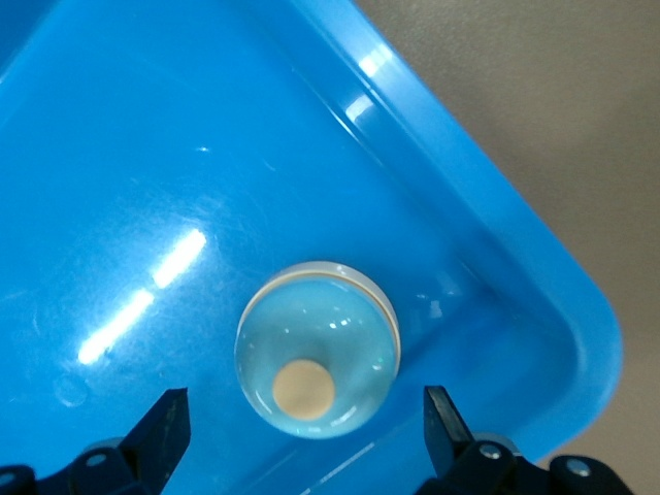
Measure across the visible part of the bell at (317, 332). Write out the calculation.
Physical size ~ 6.3 cm
Edges: (317, 261), (317, 438)
Apparent size = 438 - 261 = 177 px
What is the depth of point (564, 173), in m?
0.148
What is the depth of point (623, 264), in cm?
15.3
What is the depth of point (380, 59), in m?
0.116
